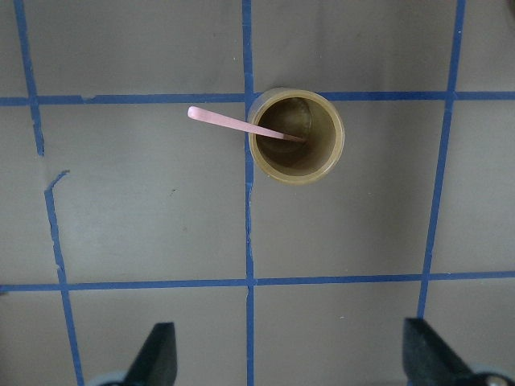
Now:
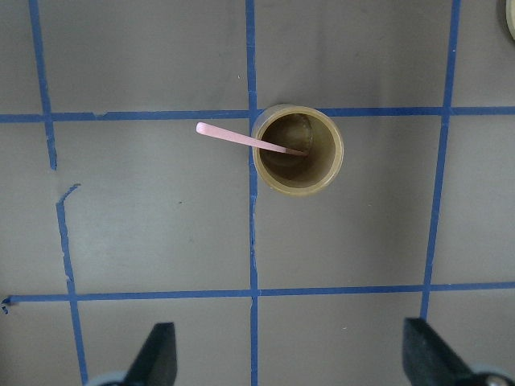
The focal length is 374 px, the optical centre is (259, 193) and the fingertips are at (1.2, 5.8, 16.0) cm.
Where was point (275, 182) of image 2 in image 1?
[272, 170]
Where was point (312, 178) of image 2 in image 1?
[311, 166]
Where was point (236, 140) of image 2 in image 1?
[230, 125]
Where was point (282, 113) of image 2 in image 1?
[279, 97]
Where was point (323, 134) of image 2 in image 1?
[323, 119]
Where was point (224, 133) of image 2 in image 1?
[217, 118]
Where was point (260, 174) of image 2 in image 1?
[256, 161]
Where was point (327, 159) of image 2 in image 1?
[327, 146]
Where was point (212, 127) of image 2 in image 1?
[205, 112]
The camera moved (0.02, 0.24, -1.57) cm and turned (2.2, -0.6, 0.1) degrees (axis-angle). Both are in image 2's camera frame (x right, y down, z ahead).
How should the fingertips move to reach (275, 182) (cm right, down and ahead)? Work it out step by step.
In image 1: (272, 170)
Lens distortion: small
Corrected for the turn = (272, 170) rotated by (-2.2, 0.6, -0.1) degrees = (276, 184)
Shift in y = 184 − 182 = 2 px, too small to triangulate
Estimated depth ≈ 34.5 cm
Right of the camera = (x − centre x) × depth ÷ focal length = (275 − 259) × 34.5 ÷ 374 = 1.5 cm
Down from the camera = (y − centre y) × depth ÷ focal length = (182 − 193) × 34.5 ÷ 374 = -1.0 cm
From the fingertips = (right, down, depth) − fingertips = (1.5, -1.0, 34.5) − (1.2, 5.8, 16.0) = (0.3, -6.8, 18.5) cm
Between the fingers? no
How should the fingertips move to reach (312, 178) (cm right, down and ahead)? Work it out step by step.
In image 1: (311, 166)
Lens distortion: small
Corrected for the turn = (311, 166) rotated by (-2.2, 0.6, -0.1) degrees = (315, 180)
Shift in x = 315 − 312 = 3 px, too small to triangulate
Estimated depth ≈ 36.7 cm
Right of the camera = (x − centre x) × depth ÷ focal length = (312 − 259) × 36.7 ÷ 374 = 5.2 cm
Down from the camera = (y − centre y) × depth ÷ focal length = (178 − 193) × 36.7 ÷ 374 = -1.5 cm
From the fingertips = (right, down, depth) − fingertips = (5.2, -1.5, 36.7) − (1.2, 5.8, 16.0) = (4.0, -7.3, 20.7) cm
Between the fingers? no
